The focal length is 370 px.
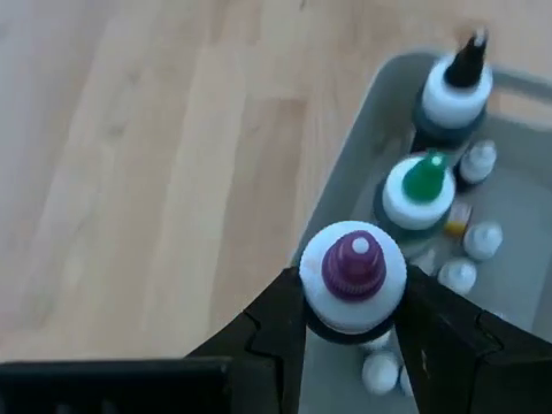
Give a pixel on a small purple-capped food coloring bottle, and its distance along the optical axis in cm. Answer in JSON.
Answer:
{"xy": [351, 276], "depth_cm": 8.0}

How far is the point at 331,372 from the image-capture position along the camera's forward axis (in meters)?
0.218

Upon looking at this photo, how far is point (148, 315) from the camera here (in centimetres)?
25.4

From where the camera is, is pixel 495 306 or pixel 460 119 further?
pixel 495 306

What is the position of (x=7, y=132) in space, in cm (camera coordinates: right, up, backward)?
(-22.0, 6.1, -32.7)

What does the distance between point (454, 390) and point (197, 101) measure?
0.280 metres

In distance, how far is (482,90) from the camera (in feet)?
0.500

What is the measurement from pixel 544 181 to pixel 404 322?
19.0 centimetres

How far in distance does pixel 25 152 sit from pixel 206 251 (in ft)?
0.587

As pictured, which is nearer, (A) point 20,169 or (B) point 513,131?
(B) point 513,131

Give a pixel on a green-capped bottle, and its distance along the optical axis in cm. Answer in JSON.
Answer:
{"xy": [420, 189], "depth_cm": 14.1}

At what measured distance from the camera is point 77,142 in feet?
1.019

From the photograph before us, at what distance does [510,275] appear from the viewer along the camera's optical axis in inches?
8.41

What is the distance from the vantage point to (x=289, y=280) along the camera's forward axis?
0.307 ft

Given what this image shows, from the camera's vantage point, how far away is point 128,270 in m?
0.267

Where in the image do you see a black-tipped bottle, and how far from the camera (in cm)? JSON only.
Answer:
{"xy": [454, 93], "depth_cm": 15.5}

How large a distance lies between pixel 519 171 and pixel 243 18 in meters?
0.248

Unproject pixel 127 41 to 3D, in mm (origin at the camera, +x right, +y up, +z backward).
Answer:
(-128, 143, -336)

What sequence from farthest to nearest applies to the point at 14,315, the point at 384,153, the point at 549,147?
1. the point at 14,315
2. the point at 384,153
3. the point at 549,147

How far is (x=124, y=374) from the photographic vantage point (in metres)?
0.036
